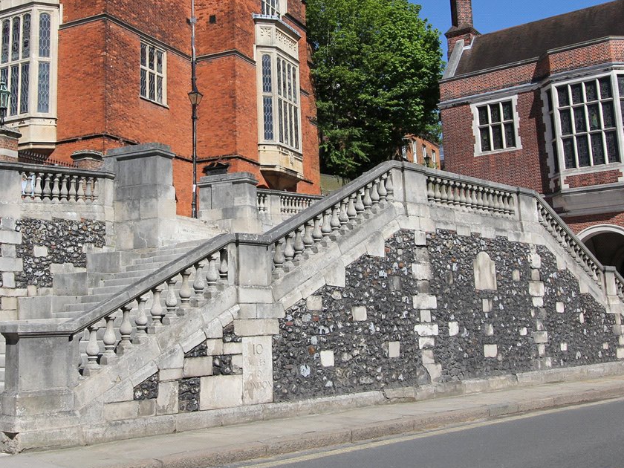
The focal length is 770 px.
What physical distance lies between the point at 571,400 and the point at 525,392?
106 centimetres

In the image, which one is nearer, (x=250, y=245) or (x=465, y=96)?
(x=250, y=245)

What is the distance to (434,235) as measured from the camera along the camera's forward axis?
16492 millimetres

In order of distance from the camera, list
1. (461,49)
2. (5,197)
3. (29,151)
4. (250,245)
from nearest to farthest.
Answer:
(250,245)
(5,197)
(29,151)
(461,49)

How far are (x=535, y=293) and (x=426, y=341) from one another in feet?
15.7

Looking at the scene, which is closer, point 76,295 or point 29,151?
point 76,295

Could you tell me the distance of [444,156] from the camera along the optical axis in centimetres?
3641

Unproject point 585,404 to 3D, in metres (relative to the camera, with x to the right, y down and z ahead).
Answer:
(5.23, 3.25, 15.41)

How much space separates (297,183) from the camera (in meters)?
32.3

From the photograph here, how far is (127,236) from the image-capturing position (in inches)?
640

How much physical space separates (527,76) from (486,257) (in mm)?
18269

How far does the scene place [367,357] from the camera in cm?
1417

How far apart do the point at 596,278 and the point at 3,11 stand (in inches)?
828

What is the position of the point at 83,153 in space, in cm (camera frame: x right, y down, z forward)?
(-569, -200, 1867)

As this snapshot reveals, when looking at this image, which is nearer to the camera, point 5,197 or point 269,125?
point 5,197

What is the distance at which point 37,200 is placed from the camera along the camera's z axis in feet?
49.2

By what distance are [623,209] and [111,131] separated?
19.8 m

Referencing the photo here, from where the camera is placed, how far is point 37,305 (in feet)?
46.4

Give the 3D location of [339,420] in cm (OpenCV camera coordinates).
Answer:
(39, 274, 1159)

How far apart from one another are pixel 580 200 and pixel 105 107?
1888 centimetres

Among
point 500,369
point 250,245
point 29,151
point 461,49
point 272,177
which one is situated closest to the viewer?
point 250,245

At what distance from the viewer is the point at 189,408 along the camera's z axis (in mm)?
10816

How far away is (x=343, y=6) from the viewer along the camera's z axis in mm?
39276
